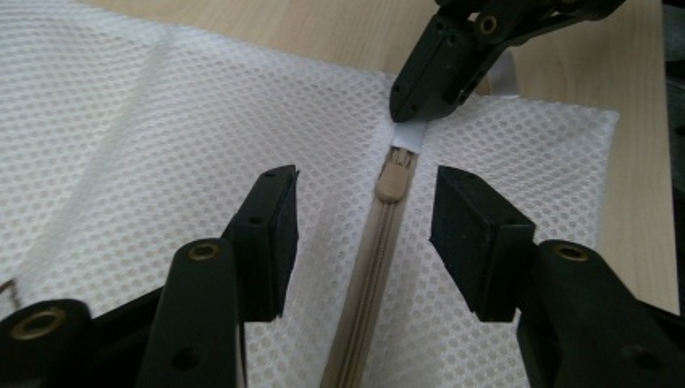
**Question:** How wide does the hand have to open to take the small beige zipper slider at x=393, y=180?
**Answer:** 1.1 cm

**Question:** What distance separates the small beige zipper slider at x=393, y=180 from the camera?
**Answer:** 14.0 cm

